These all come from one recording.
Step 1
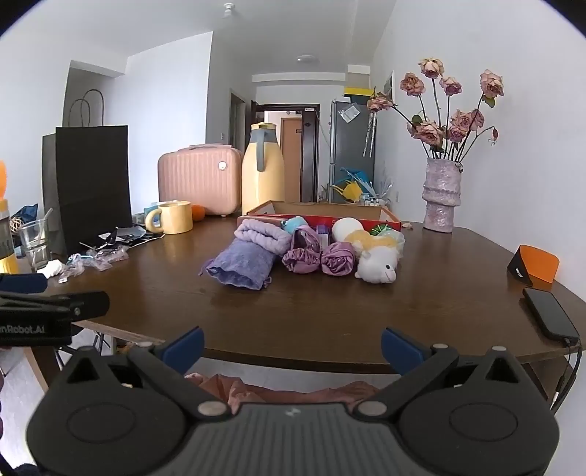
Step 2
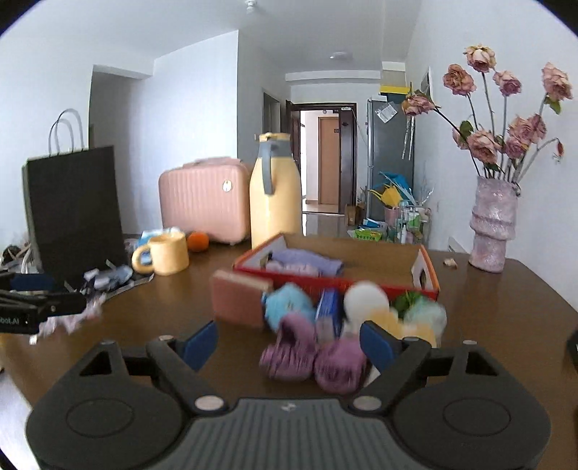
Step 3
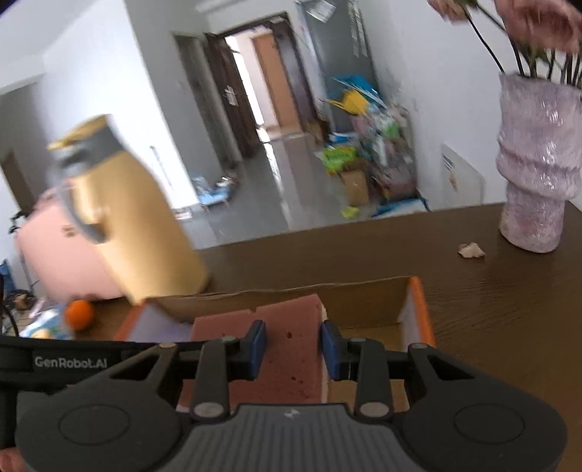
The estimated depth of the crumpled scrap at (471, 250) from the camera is 0.329m.
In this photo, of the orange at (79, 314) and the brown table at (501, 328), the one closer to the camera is the brown table.
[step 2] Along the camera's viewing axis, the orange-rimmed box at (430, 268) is 0.413m out.
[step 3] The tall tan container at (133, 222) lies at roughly 0.329m from the camera.
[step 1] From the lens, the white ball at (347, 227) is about 0.513m away.
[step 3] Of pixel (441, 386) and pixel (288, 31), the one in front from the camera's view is pixel (441, 386).
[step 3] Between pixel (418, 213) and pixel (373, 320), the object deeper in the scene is pixel (418, 213).
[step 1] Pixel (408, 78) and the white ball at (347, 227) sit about 0.522m from each other.
